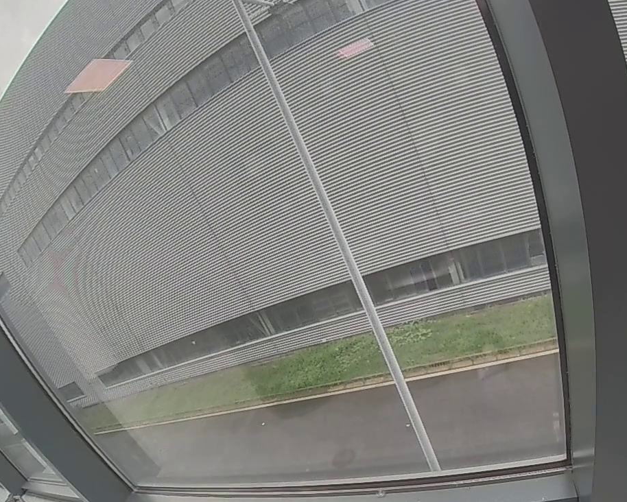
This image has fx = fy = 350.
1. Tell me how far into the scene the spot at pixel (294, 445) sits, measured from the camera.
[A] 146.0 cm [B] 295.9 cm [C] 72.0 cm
C
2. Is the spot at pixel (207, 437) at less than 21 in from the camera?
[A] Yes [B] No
B
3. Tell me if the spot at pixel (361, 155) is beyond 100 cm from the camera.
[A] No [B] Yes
A
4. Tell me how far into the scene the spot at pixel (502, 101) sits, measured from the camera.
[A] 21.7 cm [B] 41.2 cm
B
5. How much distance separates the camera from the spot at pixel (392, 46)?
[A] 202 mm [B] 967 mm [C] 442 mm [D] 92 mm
C
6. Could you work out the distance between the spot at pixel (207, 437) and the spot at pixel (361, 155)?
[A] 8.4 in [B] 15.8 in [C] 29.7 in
C
